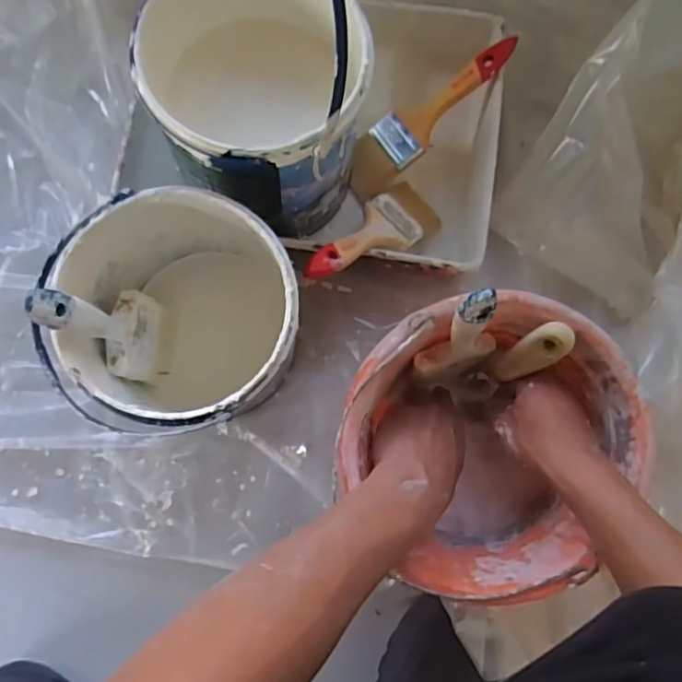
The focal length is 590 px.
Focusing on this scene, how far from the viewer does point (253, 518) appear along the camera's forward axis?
594 millimetres

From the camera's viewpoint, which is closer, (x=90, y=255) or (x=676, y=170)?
(x=90, y=255)

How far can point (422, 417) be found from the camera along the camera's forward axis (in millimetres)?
510

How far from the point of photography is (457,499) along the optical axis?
56.5 cm

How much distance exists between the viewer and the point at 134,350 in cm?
52.5

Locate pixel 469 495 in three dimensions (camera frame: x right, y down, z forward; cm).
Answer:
(12.3, 14.7, 56.2)

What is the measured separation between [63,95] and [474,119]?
0.453m

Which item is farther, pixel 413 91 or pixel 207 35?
pixel 413 91

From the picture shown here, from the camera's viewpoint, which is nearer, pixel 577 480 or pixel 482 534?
pixel 577 480

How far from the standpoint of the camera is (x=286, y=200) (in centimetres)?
52.2

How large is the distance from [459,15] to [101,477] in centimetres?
60.6

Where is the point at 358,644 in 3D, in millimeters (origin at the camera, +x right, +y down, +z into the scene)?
(17, 308, 598)

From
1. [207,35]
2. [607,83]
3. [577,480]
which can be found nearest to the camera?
[577,480]

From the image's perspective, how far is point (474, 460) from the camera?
0.567 m

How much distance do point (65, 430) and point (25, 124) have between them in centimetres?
33.7

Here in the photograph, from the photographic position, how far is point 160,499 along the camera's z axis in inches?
23.25

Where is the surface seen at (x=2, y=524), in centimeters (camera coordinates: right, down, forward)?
(-33.3, 18.1, 58.1)

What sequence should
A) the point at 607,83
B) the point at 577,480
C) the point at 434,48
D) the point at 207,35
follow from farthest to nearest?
the point at 434,48 → the point at 607,83 → the point at 207,35 → the point at 577,480

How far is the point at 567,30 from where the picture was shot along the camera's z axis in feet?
2.149

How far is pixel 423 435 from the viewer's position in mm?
489

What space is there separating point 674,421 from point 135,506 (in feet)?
1.668

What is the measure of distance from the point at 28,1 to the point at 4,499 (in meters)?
0.533

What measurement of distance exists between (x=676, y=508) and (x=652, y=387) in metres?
0.102
